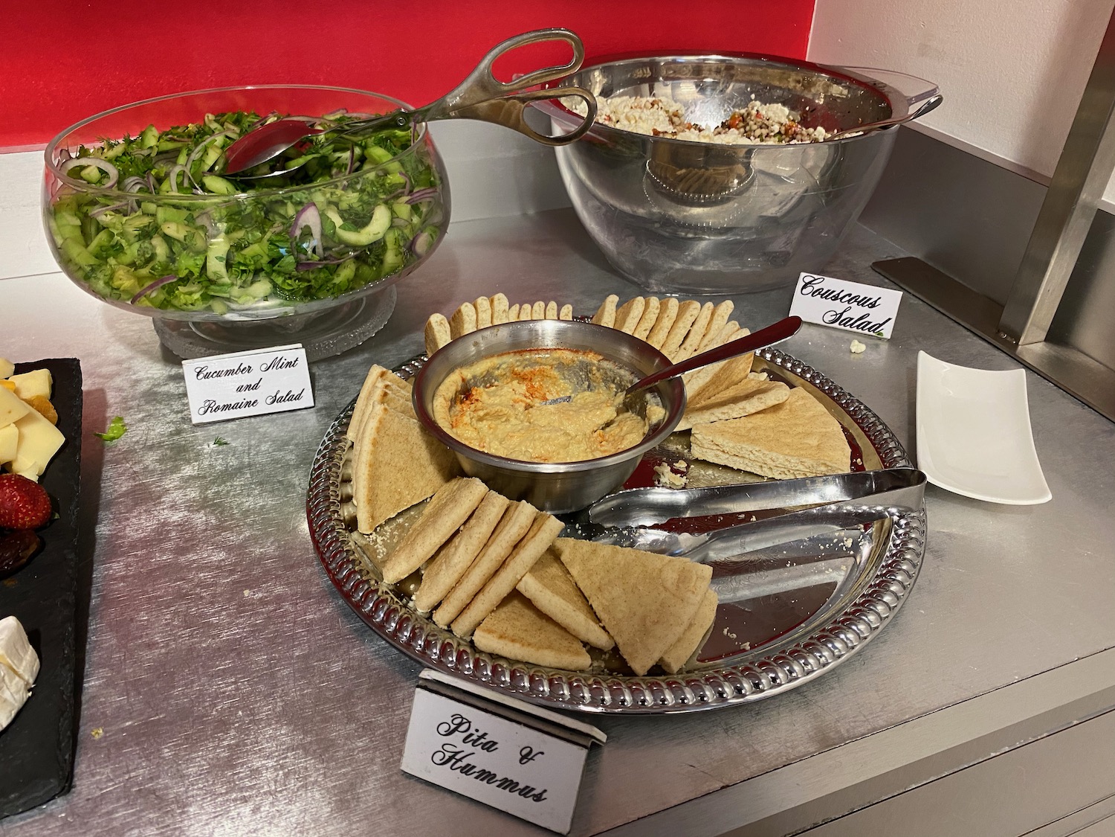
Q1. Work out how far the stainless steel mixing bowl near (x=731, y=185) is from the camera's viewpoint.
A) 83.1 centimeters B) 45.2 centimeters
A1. A)

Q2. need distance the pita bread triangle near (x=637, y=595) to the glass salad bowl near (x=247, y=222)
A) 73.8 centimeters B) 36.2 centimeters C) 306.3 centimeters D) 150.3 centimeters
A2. B)

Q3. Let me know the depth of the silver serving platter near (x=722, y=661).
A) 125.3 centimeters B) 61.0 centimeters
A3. B)

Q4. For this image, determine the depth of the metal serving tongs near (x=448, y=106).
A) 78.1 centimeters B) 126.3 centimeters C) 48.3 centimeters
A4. A)

